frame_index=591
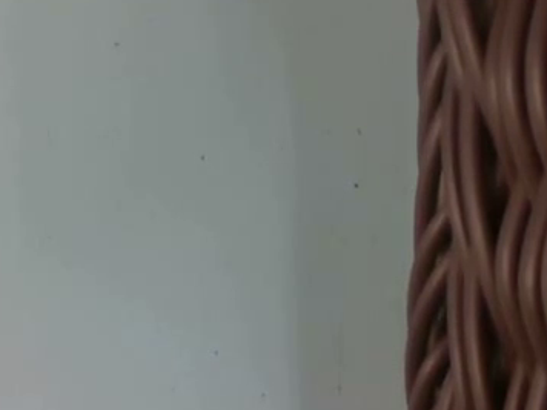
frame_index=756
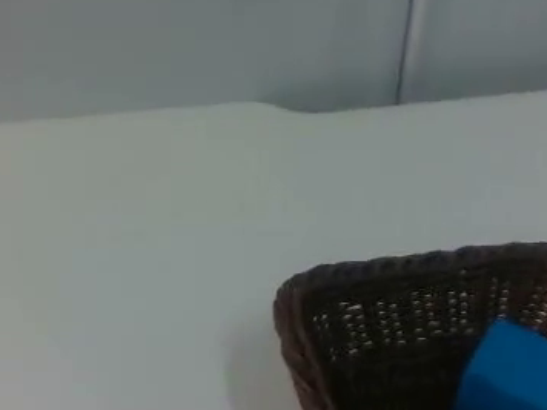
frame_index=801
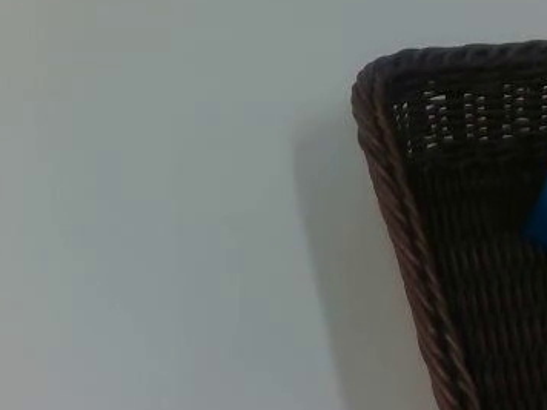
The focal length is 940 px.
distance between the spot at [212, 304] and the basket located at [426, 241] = 11.5 centimetres
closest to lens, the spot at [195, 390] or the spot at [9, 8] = The spot at [195, 390]
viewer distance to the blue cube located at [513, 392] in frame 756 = 47.9 centimetres
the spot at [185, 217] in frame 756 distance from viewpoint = 68.3 centimetres
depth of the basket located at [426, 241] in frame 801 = 42.7 centimetres
